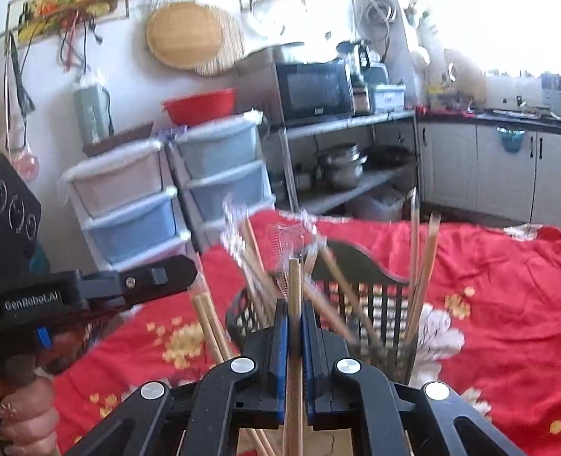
point (186, 79) distance from viewpoint: 110.7 centimeters
viewer distance to point (271, 109): 107.7 centimeters
point (72, 181) observed depth: 69.4 centimeters
point (133, 361) z distance from camera: 35.8 centimeters
